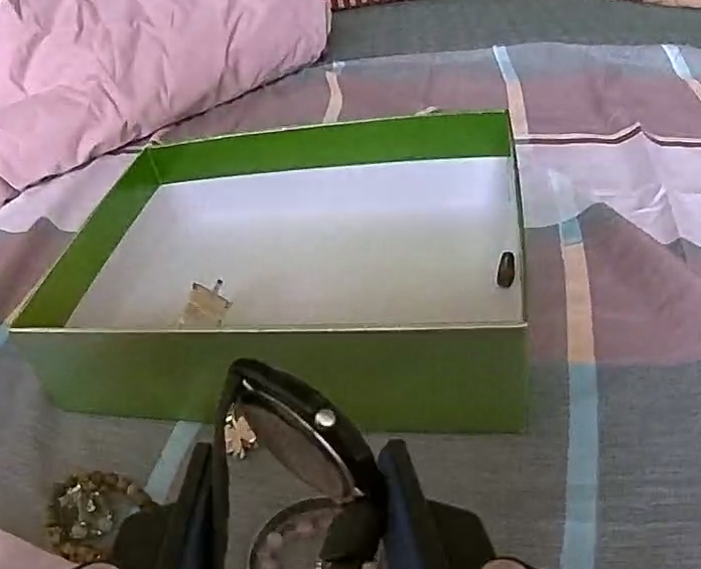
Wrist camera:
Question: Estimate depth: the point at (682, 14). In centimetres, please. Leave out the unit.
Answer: 73.1

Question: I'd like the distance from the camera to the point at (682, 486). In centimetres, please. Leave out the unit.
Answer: 24.2

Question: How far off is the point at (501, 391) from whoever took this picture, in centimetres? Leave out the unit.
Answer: 26.9

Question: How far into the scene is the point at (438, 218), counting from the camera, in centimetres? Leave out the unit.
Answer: 43.2

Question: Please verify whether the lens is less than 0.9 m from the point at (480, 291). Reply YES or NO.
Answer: YES

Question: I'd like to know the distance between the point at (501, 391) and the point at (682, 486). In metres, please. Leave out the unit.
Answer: 0.098

